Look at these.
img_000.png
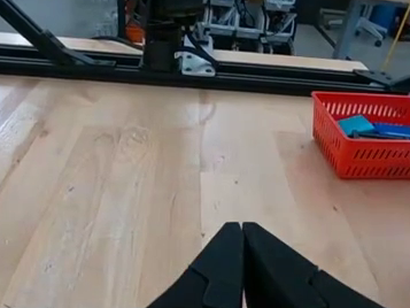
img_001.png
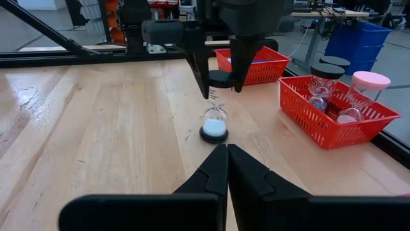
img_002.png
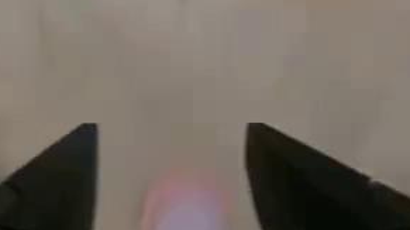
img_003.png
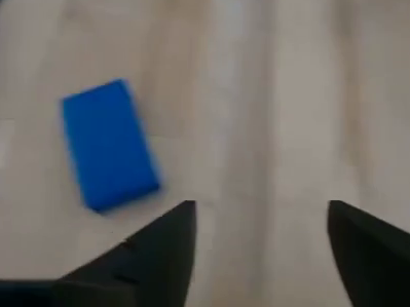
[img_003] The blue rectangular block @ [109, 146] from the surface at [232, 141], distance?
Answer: That's roughly 0.061 metres.
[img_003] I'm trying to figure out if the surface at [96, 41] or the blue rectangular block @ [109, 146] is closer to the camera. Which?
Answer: The blue rectangular block @ [109, 146], I think.
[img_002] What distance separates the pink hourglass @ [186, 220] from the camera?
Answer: I'd say 0.247 metres.
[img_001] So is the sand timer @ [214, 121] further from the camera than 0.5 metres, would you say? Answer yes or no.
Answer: no
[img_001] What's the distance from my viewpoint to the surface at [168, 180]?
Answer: 0.256 metres.
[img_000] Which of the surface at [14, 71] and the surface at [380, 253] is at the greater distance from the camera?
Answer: The surface at [14, 71] is further away.
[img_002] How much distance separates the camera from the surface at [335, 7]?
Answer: About 0.245 metres from the camera.
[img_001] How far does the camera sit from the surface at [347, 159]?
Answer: I'd estimate 0.292 metres.
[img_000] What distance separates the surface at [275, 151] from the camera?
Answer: Roughly 0.442 metres from the viewpoint.
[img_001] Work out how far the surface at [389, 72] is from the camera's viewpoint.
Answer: Around 2.725 metres.
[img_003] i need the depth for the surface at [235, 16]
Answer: Maybe 0.212 metres.
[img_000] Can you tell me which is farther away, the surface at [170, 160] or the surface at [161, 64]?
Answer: The surface at [161, 64].
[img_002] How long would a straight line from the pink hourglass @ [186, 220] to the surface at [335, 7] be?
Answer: roughly 0.135 metres
